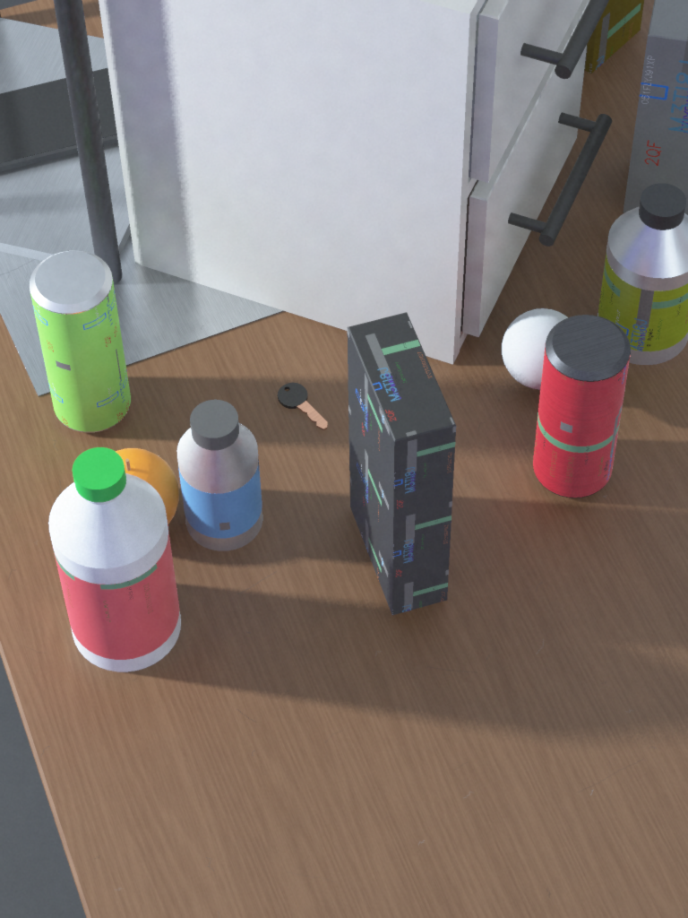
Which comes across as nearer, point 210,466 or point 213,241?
point 210,466

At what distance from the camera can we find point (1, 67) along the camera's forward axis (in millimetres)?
1637

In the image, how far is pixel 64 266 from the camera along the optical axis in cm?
135.2

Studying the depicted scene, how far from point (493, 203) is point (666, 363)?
0.19m

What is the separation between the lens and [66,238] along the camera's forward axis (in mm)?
1532

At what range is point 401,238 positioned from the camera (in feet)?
4.56

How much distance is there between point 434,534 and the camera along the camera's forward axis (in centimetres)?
129.2

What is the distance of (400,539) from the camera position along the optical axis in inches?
50.57

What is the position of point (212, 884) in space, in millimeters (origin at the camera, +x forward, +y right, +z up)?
(1246, -78, -251)

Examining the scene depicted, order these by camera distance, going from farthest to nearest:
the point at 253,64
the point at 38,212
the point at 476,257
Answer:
the point at 38,212, the point at 476,257, the point at 253,64

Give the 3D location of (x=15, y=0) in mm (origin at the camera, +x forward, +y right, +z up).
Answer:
(2594, -404, 563)

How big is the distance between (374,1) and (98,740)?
1.567 feet

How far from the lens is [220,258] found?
1485 mm

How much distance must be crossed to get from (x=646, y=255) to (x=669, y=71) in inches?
5.41

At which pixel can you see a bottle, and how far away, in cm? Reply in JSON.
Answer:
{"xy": [219, 478], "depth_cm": 132.1}

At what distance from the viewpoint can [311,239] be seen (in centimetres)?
142.8

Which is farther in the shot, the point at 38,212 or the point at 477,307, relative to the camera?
the point at 38,212

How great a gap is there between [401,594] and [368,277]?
0.23 meters
